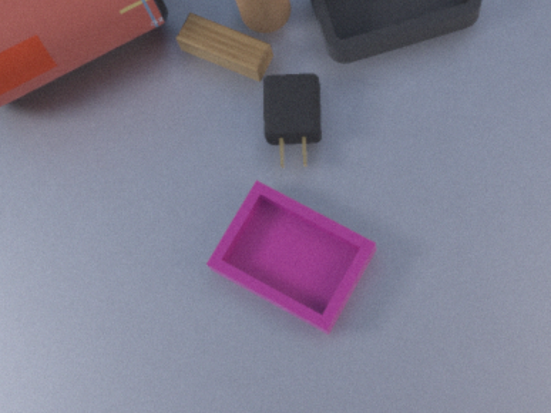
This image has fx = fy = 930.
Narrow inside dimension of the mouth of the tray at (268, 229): 4 cm
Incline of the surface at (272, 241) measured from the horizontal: 0°
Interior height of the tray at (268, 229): 1 cm
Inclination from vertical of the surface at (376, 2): 90°
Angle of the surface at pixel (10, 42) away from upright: 49°
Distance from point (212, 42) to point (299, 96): 6 cm
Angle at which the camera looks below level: 72°
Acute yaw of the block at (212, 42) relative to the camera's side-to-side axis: 26°
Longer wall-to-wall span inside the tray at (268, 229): 6 cm
